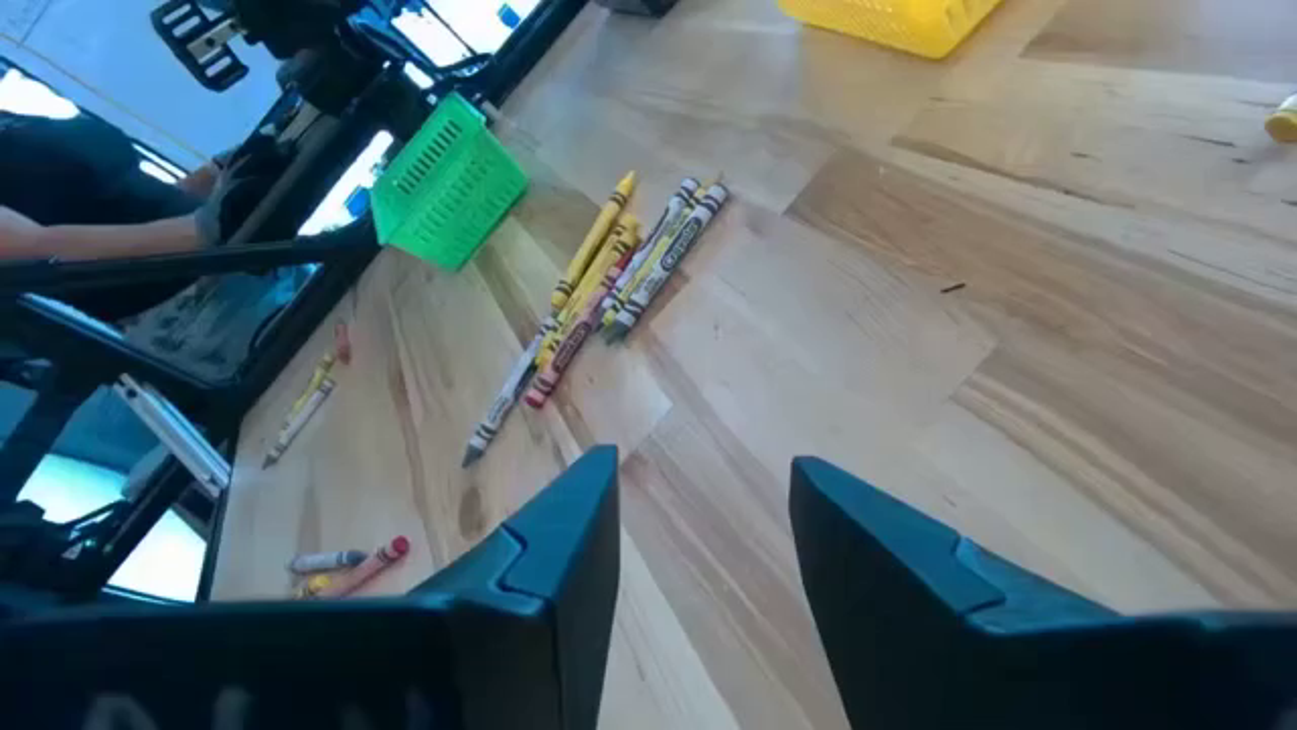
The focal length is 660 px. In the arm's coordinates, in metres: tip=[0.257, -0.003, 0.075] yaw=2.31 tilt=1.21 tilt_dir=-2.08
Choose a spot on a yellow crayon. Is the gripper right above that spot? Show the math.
Yellow crayon: pixel (611, 211)
Where the gripper would land: (937, 627)
Error right in the picture ≈ -0.110 m
Error up in the picture ≈ 0.250 m
Picture right, in the arm's axes = (cos(yaw), sin(yaw)) = (cos(2.31), sin(2.31)) = (-0.674, 0.739)
Picture up, in the arm's axes = (-sin(yaw), cos(yaw)) = (-0.739, -0.674)
Move = error right * picture right + error up * picture up = -0.110 * (-0.674, 0.739) + 0.250 * (-0.739, -0.674) = (-0.111, -0.250) m
Target = tip + move = (0.257, -0.003) + (-0.111, -0.250) = (0.146, -0.253) m
Distance to move = sqrt((-0.111)^2 + (-0.250)^2) = 0.274 m
Lined up (within 0.02 m)? 0.274 >= 0.02, so no
